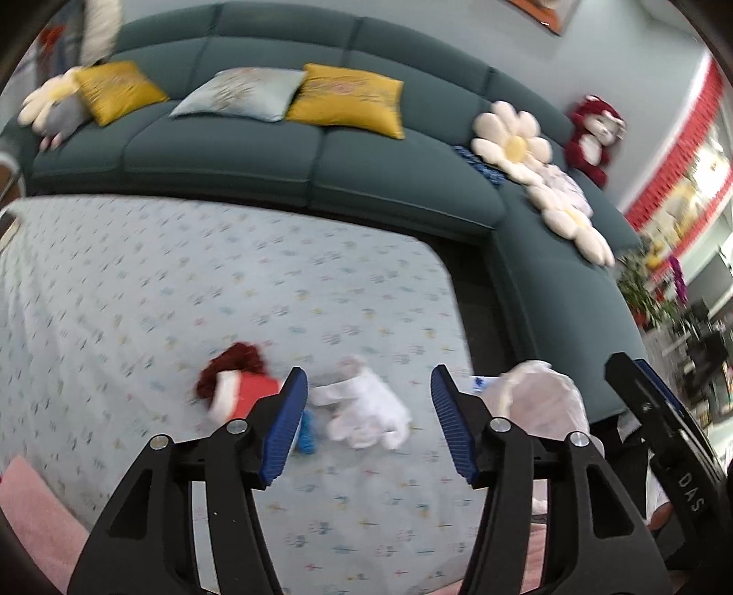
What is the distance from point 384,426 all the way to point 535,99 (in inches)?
69.93

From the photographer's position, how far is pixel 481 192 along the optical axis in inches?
36.27

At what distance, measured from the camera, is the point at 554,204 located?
92.2 cm

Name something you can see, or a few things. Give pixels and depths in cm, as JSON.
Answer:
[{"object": "table", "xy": [183, 284], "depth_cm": 33.6}, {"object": "crumpled white tissue", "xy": [366, 409], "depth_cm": 28.5}, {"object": "red-and-white wrapper", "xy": [242, 389], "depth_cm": 23.9}]

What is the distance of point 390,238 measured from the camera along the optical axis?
0.519 m

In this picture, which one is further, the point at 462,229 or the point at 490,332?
the point at 490,332

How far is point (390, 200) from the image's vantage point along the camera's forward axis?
0.854 metres

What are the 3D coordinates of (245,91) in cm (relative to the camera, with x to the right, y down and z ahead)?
(-41.8, -70.6, 70.7)

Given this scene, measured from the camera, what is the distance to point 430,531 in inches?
9.42

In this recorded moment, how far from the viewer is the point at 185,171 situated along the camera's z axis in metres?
0.681

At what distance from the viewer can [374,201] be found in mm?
853

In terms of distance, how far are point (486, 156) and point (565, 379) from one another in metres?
1.110

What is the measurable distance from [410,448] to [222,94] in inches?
43.47

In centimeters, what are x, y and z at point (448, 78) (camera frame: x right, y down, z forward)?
(40.2, -109.6, 105.1)

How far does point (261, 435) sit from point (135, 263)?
0.418 m

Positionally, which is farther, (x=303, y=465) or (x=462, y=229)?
(x=462, y=229)

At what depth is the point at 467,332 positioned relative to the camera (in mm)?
1042
